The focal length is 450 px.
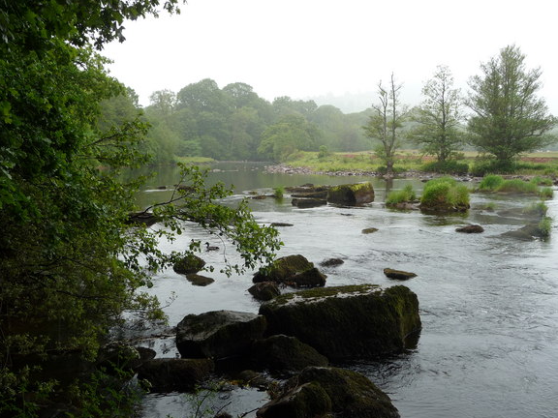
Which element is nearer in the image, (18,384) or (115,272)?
(18,384)

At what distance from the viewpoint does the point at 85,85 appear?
12866 mm

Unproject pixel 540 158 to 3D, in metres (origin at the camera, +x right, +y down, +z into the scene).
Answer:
(42.05, -8.18, 71.21)

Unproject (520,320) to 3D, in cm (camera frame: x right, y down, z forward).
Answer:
(596, 276, 1086)

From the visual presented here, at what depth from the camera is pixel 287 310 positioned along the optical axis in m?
9.66

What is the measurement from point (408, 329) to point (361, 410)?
3.65 m

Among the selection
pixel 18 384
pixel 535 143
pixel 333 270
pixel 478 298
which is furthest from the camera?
pixel 535 143

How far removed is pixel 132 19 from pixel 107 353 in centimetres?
663

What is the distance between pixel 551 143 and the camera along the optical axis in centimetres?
5726

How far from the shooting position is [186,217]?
316 inches

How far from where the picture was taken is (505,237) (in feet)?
66.6

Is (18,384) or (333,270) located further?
(333,270)

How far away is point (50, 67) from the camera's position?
7158mm

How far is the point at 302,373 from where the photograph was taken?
7434mm

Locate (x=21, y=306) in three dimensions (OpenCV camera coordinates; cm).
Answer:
(-422, 160, 741)

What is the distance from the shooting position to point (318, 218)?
90.4 feet

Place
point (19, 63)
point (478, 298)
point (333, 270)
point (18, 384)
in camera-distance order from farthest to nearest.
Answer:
1. point (333, 270)
2. point (478, 298)
3. point (18, 384)
4. point (19, 63)

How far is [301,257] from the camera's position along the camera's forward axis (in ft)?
48.6

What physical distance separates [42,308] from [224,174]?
67.2 metres

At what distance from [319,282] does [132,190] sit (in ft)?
23.2

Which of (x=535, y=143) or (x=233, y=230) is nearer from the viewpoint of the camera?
(x=233, y=230)

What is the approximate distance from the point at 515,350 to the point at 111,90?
13074 mm

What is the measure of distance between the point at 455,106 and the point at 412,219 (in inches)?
1783
